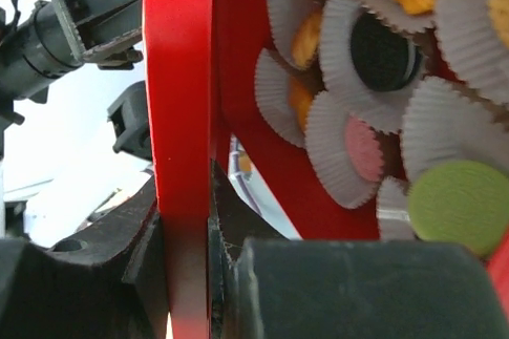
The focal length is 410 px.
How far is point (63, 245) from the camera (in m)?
0.07
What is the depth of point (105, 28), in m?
0.29
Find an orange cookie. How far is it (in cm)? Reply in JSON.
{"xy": [306, 37], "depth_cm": 26.6}
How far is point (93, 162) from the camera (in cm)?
48.1
